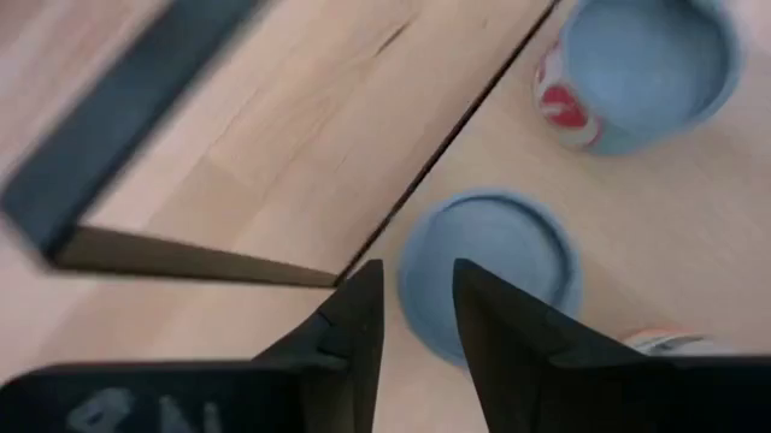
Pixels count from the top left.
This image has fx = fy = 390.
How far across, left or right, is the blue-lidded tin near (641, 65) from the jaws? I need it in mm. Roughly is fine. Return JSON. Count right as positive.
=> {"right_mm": 88}
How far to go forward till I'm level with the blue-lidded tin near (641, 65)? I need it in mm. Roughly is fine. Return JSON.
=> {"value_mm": 63}
